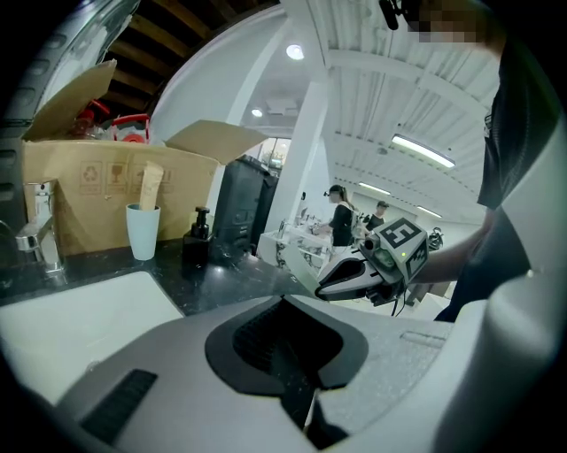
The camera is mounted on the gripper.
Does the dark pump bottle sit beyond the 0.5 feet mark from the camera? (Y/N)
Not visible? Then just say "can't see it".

Y

